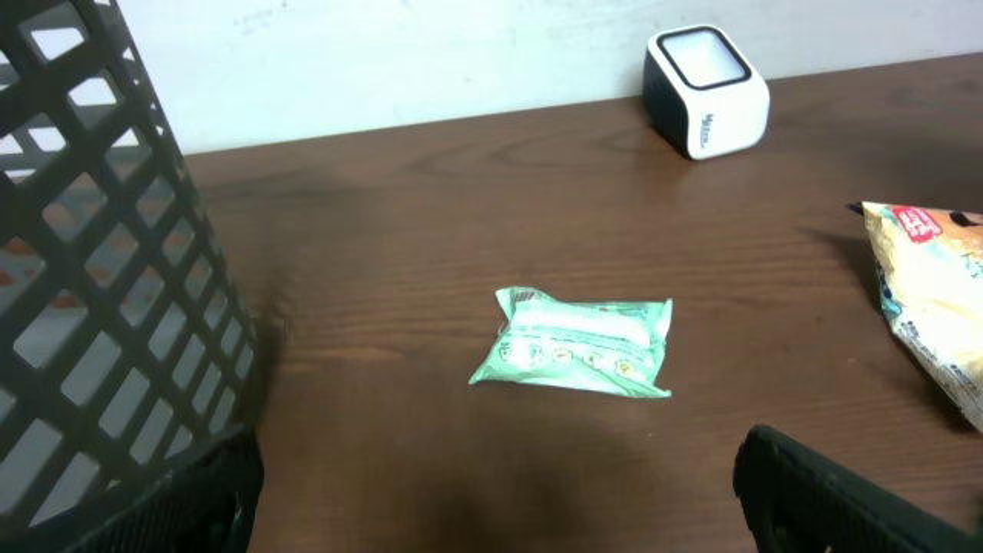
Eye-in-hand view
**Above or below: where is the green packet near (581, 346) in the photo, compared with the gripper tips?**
Above.

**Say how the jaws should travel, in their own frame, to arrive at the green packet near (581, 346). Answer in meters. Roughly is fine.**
Right 0.06m, then down 0.11m, then forward 0.20m.

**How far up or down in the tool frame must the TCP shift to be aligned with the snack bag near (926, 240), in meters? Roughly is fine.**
Down 0.04m.

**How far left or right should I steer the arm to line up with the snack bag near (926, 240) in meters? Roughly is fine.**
Right 0.27m.

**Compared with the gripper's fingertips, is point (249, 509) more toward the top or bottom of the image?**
Bottom.

